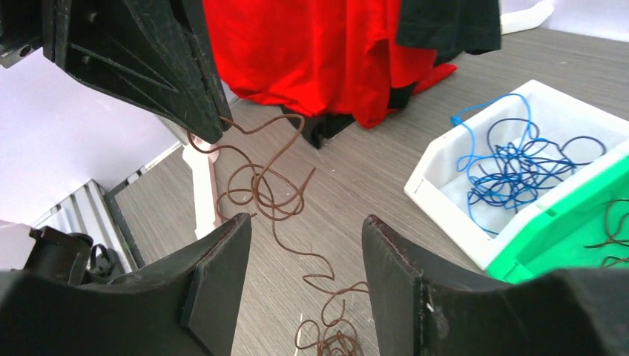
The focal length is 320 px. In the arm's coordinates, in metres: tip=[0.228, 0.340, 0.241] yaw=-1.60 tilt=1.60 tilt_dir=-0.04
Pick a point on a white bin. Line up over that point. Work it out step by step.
White bin: at (569, 119)
Spot straight below the gripper: (373, 348)
Error right in the picture ≈ 0.234 m
Error up in the picture ≈ 0.178 m
Picture right, in the arm's axes = (cos(yaw), sin(yaw)) = (cos(-1.60), sin(-1.60)) = (-0.029, -1.000)
Picture up, in the arm's axes = (-sin(yaw), cos(yaw)) = (1.000, -0.029)
Move = error right * picture right + error up * picture up = 0.234 * (-0.029, -1.000) + 0.178 * (1.000, -0.029) = (0.171, -0.239) m
New position = tip + move = (0.228, 0.340) + (0.171, -0.239) = (0.399, 0.101) m
Length of the move = sqrt(0.171^2 + (-0.239)^2) = 0.294 m
Lined up before moving (within 0.02 m)? 0.294 >= 0.02, so no
